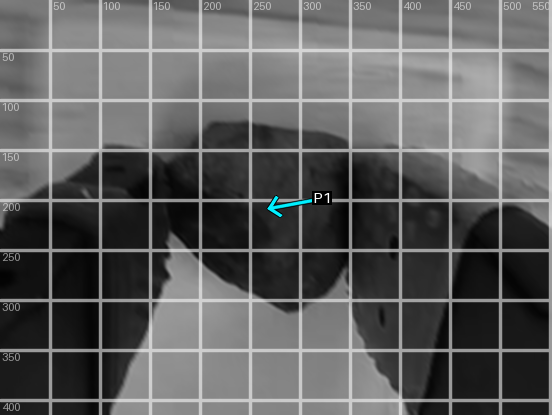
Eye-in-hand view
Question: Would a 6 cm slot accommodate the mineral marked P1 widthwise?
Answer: Yes.

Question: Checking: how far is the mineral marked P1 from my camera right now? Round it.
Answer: About 13 cm.

